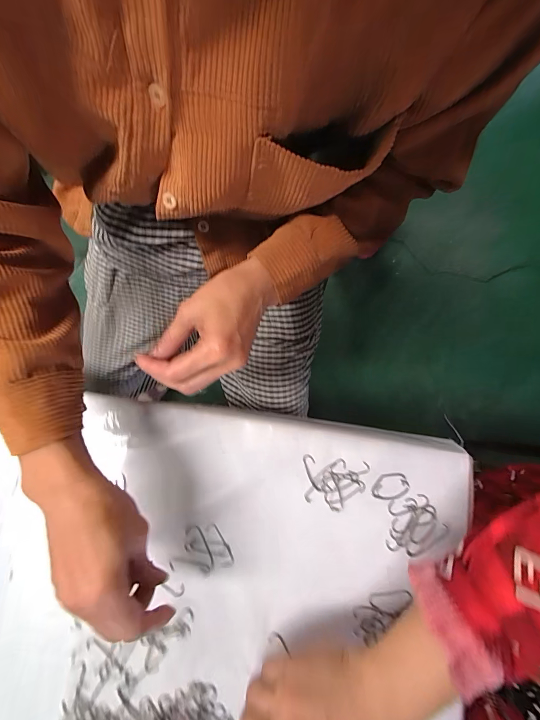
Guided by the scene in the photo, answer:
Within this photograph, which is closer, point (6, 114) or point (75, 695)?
point (6, 114)

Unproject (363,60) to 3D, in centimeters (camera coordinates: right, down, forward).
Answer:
(5.5, -17.7, 19.0)

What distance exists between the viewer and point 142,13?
163mm

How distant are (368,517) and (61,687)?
1.088 ft

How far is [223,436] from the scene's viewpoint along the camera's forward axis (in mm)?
346

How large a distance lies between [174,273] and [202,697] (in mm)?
437

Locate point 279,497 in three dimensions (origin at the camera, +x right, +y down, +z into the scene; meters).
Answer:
(0.010, 0.143, 0.335)

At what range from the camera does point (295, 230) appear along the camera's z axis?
278 mm

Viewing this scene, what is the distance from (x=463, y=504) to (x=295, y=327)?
10.96 inches

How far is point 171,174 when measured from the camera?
24.3cm

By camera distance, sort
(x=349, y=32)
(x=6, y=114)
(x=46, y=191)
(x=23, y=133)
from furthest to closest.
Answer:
(x=46, y=191)
(x=23, y=133)
(x=6, y=114)
(x=349, y=32)

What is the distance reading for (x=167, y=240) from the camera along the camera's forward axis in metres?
0.35

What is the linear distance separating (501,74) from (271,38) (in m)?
0.15

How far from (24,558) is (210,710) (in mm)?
230

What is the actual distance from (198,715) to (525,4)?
55.9 centimetres

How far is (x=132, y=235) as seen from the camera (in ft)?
1.14

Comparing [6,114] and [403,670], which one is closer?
[6,114]

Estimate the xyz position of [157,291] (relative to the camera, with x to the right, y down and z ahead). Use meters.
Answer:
(-0.156, -0.095, 0.448)

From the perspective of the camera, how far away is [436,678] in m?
0.22

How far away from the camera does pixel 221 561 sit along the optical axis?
12.75 inches

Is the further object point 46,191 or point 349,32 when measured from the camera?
point 46,191

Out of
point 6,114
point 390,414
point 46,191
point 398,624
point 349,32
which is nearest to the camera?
point 349,32

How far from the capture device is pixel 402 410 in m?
1.13
